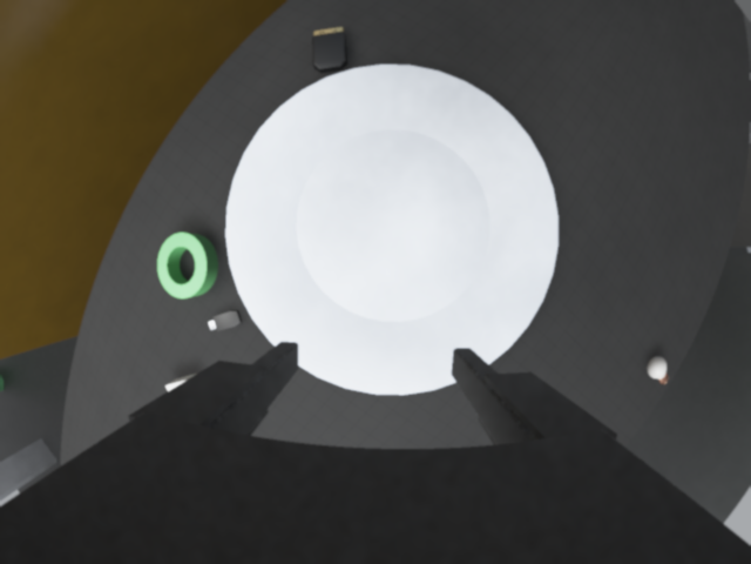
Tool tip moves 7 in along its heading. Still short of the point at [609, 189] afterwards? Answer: Nope.
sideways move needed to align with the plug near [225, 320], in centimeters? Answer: 12.7 cm left.
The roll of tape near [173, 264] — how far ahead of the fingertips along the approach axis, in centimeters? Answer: About 7.6 cm.
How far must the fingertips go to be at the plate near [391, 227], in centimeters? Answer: About 11.1 cm.
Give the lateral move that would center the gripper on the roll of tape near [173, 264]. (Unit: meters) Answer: 0.179 m left.
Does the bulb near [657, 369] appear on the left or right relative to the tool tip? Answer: Right.
